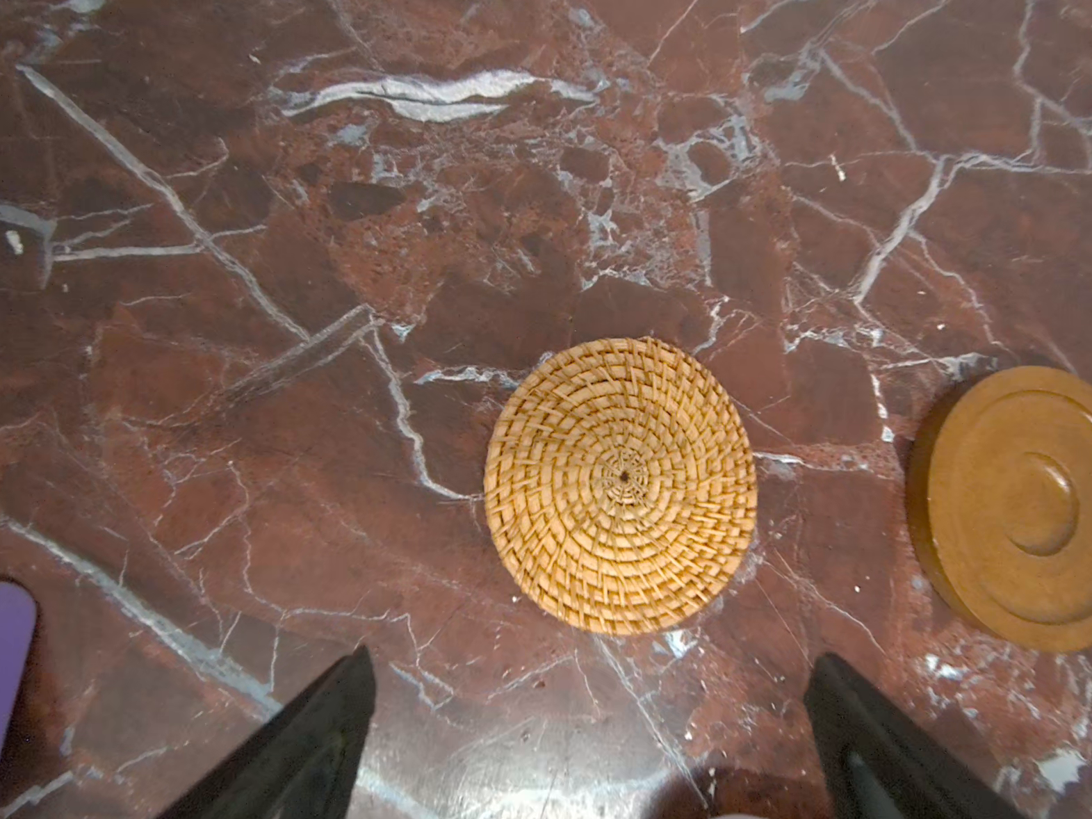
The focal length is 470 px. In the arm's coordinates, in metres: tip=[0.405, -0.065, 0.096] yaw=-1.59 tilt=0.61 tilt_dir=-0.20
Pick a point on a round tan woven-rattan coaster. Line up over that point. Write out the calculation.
Round tan woven-rattan coaster: at (621, 484)
Going straight down, the gripper lands at: (558, 592)
Error right in the picture ~ 0.024 m
Error up in the picture ~ 0.036 m
Picture right, in the arm's axes = (cos(yaw), sin(yaw)) = (cos(-1.59), sin(-1.59)) = (-0.019, -1.000)
Picture up, in the arm's axes = (-sin(yaw), cos(yaw)) = (1.000, -0.019)
Move = error right * picture right + error up * picture up = 0.024 * (-0.019, -1.000) + 0.036 * (1.000, -0.019) = (0.036, -0.025) m
Target = tip + move = (0.405, -0.065) + (0.036, -0.025) = (0.441, -0.090) m
Length of the move = sqrt(0.036**2 + (-0.025)**2) = 0.044 m
Lined up to begin with (within 0.02 m)? 0.044 >= 0.02, so no
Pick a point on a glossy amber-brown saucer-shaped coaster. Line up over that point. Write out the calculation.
Glossy amber-brown saucer-shaped coaster: at (1033, 511)
Going straight down, the gripper lands at: (558, 592)
Error right in the picture ~ 0.203 m
Error up in the picture ~ 0.025 m
Picture right, in the arm's axes = (cos(yaw), sin(yaw)) = (cos(-1.59), sin(-1.59)) = (-0.019, -1.000)
Picture up, in the arm's axes = (-sin(yaw), cos(yaw)) = (1.000, -0.019)
Move = error right * picture right + error up * picture up = 0.203 * (-0.019, -1.000) + 0.025 * (1.000, -0.019) = (0.021, -0.203) m
Target = tip + move = (0.405, -0.065) + (0.021, -0.203) = (0.426, -0.268) m
Length of the move = sqrt(0.021**2 + (-0.203)**2) = 0.204 m
Lined up to begin with (within 0.02 m)? 0.204 >= 0.02, so no
